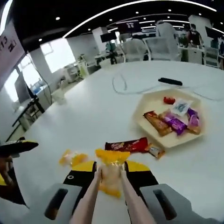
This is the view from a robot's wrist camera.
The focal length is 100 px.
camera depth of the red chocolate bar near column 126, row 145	20 cm
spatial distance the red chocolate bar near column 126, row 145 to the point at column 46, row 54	517 cm
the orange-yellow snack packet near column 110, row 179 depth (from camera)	10 cm
